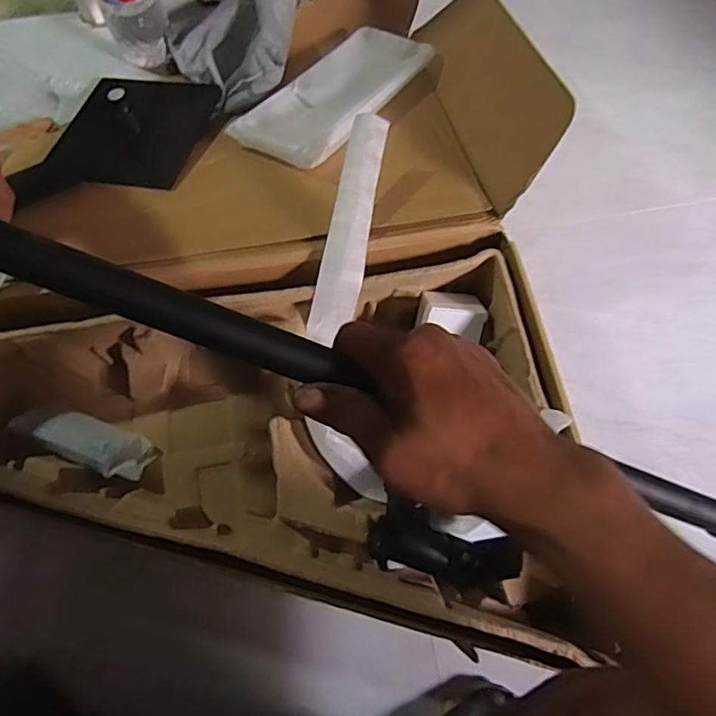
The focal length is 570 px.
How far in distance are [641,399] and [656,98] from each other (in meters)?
0.457

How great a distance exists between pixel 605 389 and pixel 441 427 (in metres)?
0.546

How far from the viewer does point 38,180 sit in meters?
0.735

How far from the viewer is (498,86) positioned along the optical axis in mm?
718

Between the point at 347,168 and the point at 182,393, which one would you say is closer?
the point at 347,168

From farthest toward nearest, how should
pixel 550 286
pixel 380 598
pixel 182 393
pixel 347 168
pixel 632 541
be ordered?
1. pixel 550 286
2. pixel 182 393
3. pixel 347 168
4. pixel 380 598
5. pixel 632 541

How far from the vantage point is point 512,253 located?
0.655 m

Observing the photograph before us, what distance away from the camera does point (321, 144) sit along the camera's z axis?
681mm

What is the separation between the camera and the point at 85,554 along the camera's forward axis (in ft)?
2.070

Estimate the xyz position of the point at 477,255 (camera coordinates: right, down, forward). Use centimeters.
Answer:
(13.7, -12.0, 65.8)

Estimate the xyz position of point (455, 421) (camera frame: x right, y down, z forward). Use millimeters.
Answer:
(47, 29, 283)

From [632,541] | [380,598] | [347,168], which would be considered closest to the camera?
[632,541]

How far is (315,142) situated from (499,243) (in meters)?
0.253

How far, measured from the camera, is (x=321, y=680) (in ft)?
2.223

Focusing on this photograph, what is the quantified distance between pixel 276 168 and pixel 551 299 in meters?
0.413

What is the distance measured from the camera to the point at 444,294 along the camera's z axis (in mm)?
711

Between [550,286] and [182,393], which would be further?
[550,286]

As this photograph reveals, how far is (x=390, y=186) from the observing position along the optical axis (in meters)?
0.689

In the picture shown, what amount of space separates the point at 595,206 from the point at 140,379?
0.667m

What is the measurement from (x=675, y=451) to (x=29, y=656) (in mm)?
775

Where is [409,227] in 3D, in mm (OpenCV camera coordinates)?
(59, -152, 651)

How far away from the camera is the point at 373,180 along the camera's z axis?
636 millimetres

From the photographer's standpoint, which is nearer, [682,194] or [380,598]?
[380,598]
